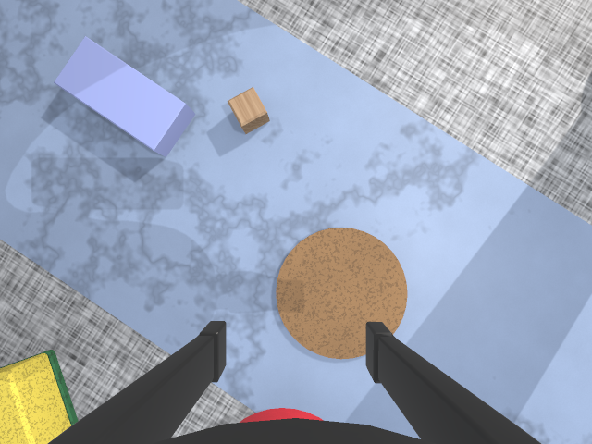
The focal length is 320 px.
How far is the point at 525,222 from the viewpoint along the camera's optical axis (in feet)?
0.77

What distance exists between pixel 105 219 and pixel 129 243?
2.6cm

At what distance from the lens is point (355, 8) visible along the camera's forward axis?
240mm

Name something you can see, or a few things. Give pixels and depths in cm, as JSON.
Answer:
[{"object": "coaster", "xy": [339, 290], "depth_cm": 23.2}, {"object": "block", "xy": [249, 110], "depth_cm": 21.9}, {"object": "box", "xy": [125, 97], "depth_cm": 22.0}]

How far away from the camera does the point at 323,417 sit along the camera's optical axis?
0.23 metres

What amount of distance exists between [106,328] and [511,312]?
0.980 feet

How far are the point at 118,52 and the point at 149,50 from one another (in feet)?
0.08

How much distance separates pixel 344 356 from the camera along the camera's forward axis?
231 mm

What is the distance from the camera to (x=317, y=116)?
23.8cm

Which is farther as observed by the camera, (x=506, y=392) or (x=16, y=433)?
(x=506, y=392)

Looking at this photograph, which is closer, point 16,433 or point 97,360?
point 16,433

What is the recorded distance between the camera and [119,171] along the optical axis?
24.1 cm

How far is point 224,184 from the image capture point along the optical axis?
0.24 m

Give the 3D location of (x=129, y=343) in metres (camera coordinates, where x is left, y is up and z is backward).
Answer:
(0.125, -0.091, -0.239)

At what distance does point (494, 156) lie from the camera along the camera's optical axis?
23.5cm

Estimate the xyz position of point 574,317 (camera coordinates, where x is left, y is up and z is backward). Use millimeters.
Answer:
(-201, -69, -231)

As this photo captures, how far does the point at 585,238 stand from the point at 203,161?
0.28m
